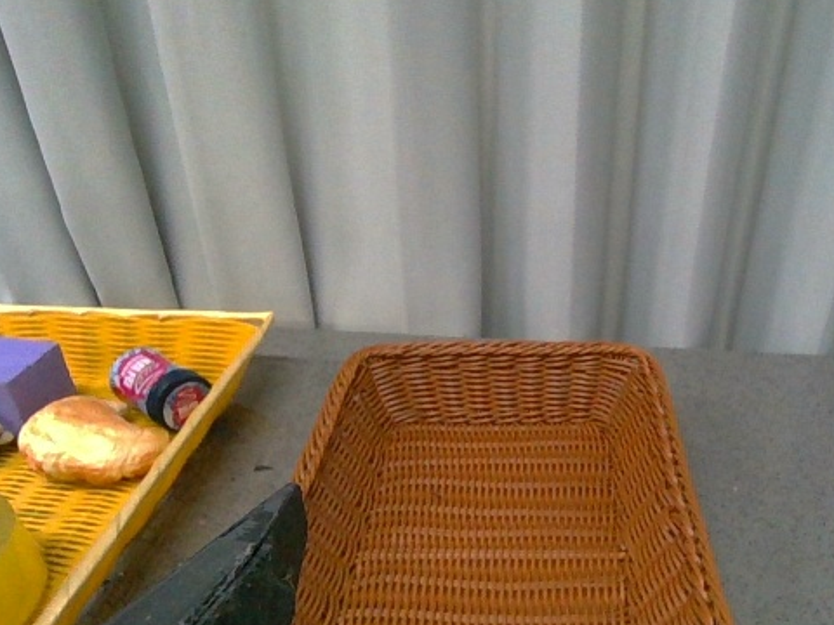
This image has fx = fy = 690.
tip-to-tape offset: Left: 306 millimetres, then down: 236 millimetres, then forward: 202 millimetres
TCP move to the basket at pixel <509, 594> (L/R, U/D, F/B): Left: 15 millimetres, then down: 264 millimetres, then forward: 207 millimetres
